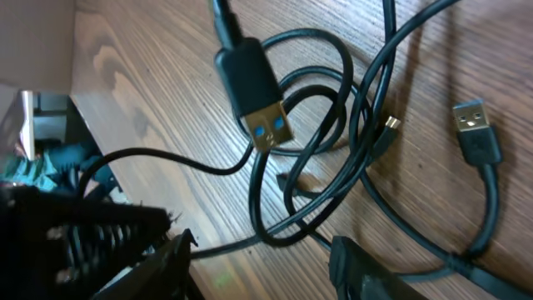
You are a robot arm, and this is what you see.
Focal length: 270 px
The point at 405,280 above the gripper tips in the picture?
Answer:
no
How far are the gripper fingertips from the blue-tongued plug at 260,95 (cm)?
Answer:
about 5.5cm
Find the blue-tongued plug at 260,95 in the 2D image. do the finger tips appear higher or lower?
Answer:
lower
